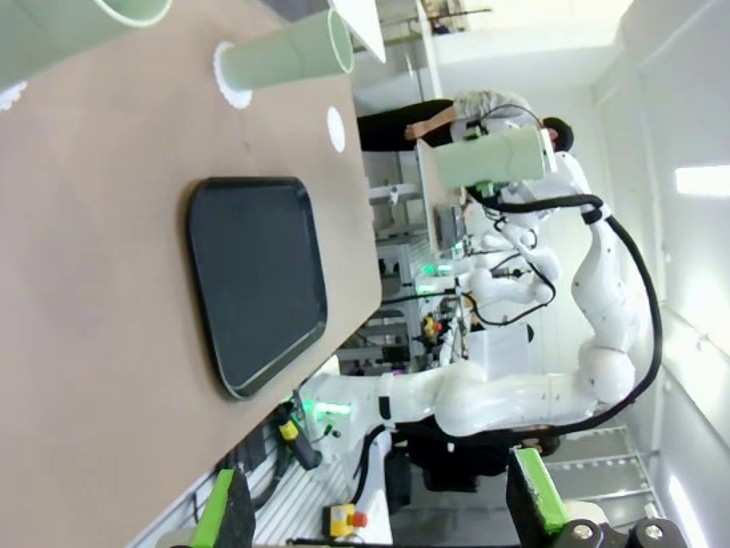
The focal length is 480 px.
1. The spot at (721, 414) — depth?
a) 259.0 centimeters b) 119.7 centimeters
a
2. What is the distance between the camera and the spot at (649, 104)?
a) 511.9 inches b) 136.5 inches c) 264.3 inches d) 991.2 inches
b
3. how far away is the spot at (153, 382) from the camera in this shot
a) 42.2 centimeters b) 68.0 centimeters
a
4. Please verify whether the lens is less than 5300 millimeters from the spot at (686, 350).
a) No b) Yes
b
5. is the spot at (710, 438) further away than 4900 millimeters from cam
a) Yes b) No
b
